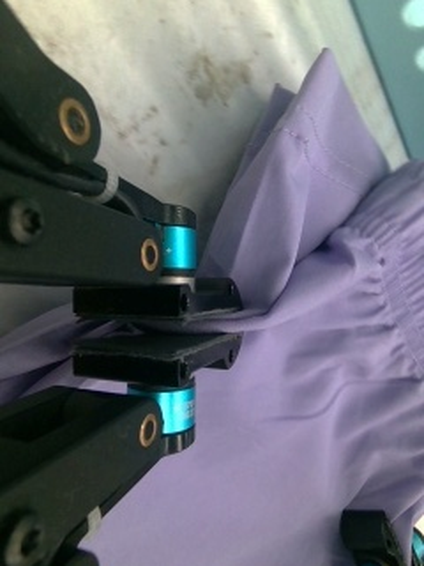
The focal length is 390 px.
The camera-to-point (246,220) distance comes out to 10 centimetres.
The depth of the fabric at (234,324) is 10 centimetres.
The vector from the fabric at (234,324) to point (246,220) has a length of 3 centimetres.
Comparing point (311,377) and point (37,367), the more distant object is point (311,377).
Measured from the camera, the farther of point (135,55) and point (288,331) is point (288,331).
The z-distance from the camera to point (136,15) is 10 centimetres.
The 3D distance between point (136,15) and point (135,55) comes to 1 centimetre.
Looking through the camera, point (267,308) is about 10 centimetres away.
